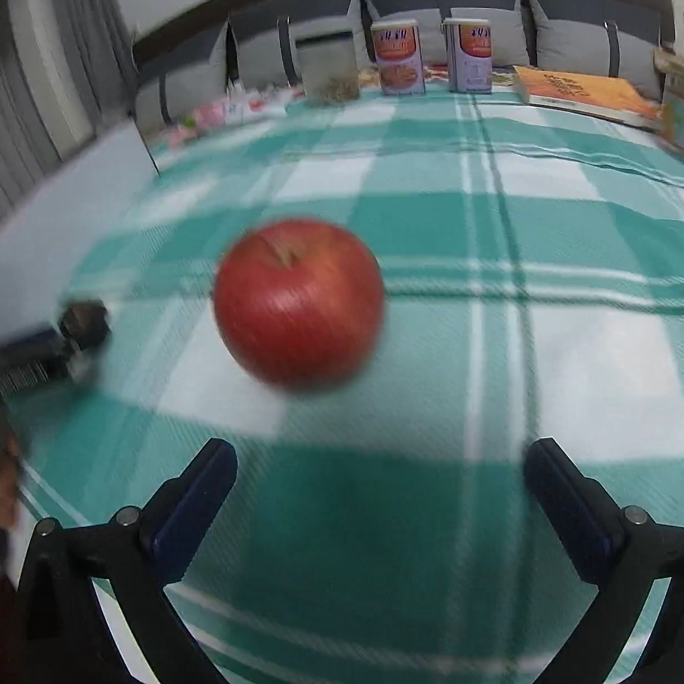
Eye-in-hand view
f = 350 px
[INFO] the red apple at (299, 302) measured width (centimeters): 6.2
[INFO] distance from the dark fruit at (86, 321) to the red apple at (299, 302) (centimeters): 17.4
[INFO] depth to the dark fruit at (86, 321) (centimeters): 16.3
